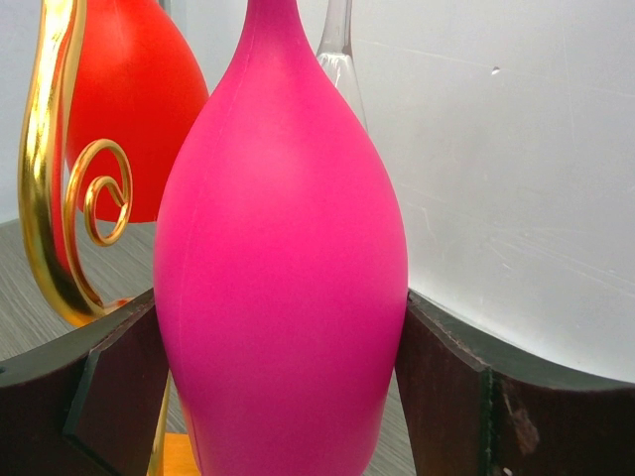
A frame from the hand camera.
Which is farther from the spot the photo was taken from, the point at (264, 276) or the point at (490, 81)? Reply in plain English.
Answer: The point at (490, 81) is more distant.
Check whether the distance from the camera to the point at (536, 61) exceeds 0.3 meters. Write 1 for yes and 0 for no.
Answer: 1
how far is it the point at (536, 61) to the point at (11, 162)
Reply in plain English.
Answer: My estimate is 0.618 meters.
